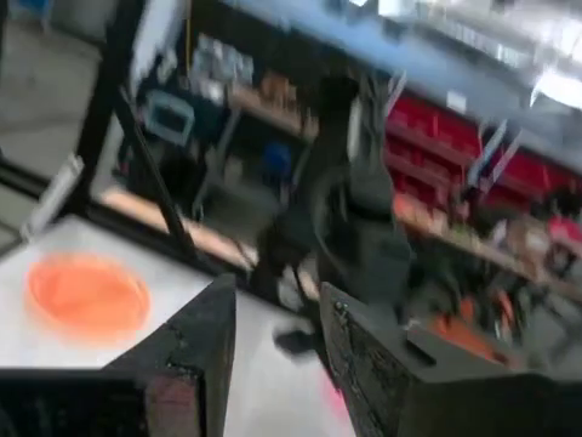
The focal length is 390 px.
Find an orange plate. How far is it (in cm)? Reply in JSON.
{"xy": [89, 296], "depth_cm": 50.7}
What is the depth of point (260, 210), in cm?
340.0
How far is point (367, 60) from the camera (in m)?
4.138
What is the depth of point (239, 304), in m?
0.641
